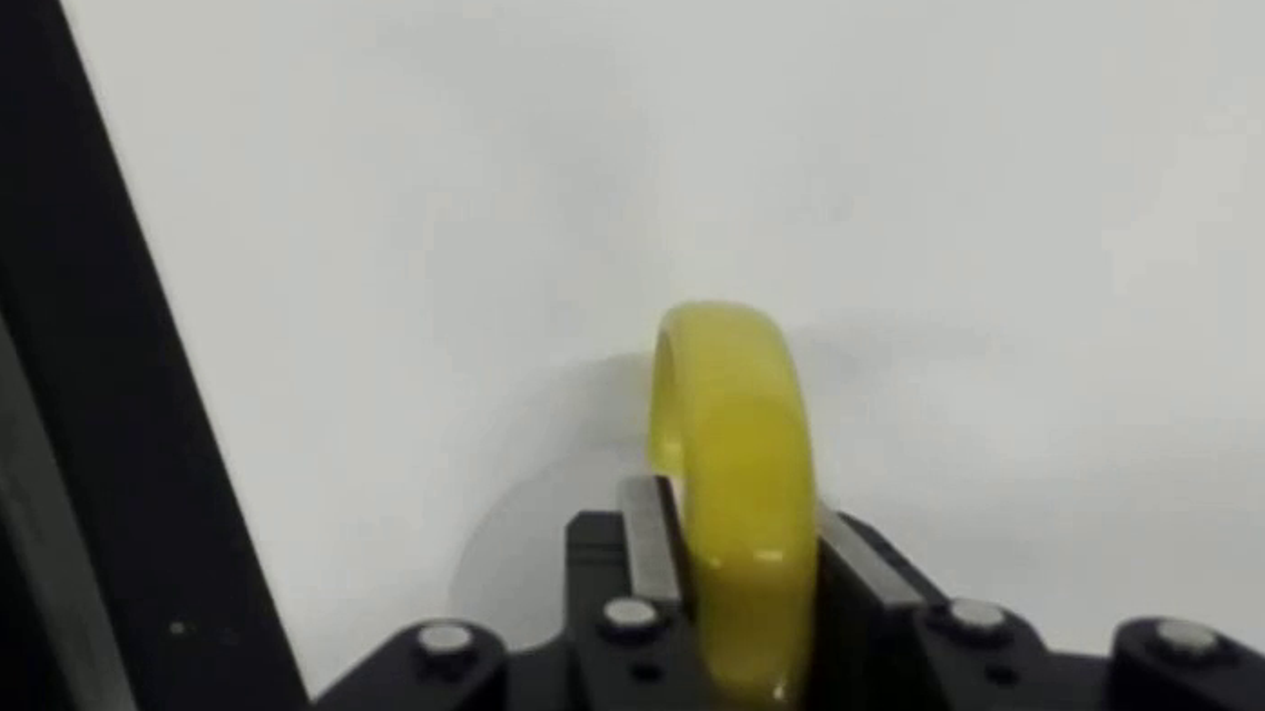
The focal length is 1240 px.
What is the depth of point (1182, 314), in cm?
21.5
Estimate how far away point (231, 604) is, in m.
0.25
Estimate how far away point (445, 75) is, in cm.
20.7
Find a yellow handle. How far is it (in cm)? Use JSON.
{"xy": [730, 448], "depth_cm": 15.5}
